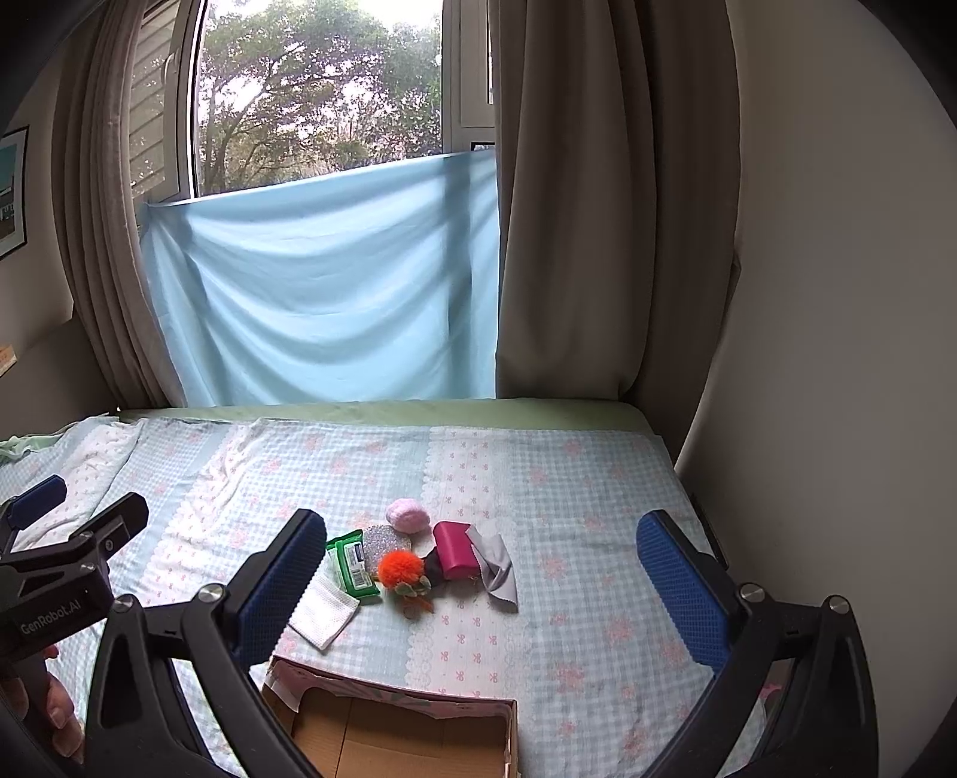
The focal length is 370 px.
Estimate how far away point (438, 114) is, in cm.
74.4
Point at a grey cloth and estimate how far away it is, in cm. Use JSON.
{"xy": [493, 558], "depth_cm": 58.3}
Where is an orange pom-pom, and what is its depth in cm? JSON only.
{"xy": [400, 565], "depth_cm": 51.2}
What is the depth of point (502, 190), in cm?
70.7
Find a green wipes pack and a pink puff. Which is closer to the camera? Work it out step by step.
Green wipes pack: pixel (347, 549), depth ≈ 54.6 cm
Pink puff: pixel (407, 514), depth ≈ 60.4 cm
Depths: 54.6 < 60.4
Closer to the camera: green wipes pack
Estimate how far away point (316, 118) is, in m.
0.712
